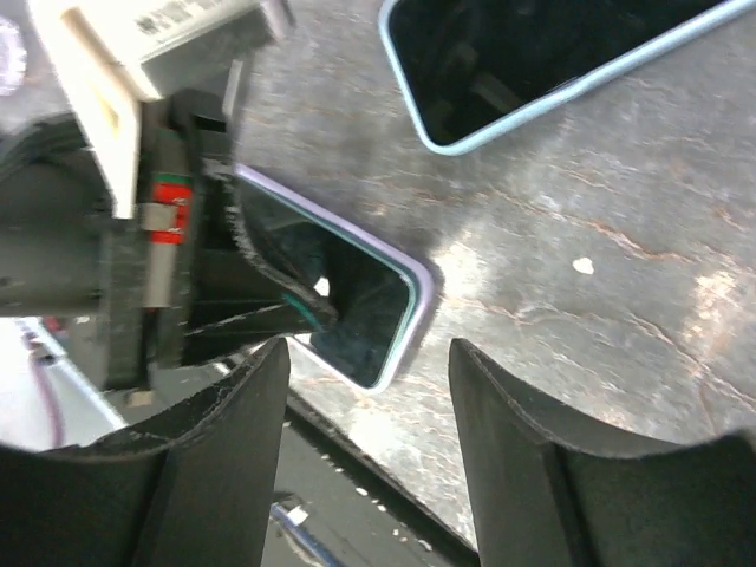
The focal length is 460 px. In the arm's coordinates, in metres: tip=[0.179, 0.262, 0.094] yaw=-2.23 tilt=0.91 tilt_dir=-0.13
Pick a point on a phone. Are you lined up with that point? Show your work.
Phone: pixel (382, 289)
Where the gripper would land if lowered vertically: (465, 311)
Gap right in the picture: about -0.038 m
Gap up in the picture: about 0.008 m
Picture right, in the arm's axes = (cos(yaw), sin(yaw)) = (cos(-2.23), sin(-2.23)) = (-0.612, -0.790)
Picture up, in the arm's axes = (-sin(yaw), cos(yaw)) = (0.790, -0.612)
Move = gap right * picture right + gap up * picture up = -0.038 * (-0.612, -0.790) + 0.008 * (0.790, -0.612) = (0.030, 0.025) m
Target = tip + move = (0.179, 0.262) + (0.030, 0.025) = (0.209, 0.287) m
Length of the move = sqrt(0.030^2 + 0.025^2) = 0.039 m
Lined up (within 0.02 m)? 0.039 >= 0.02, so no
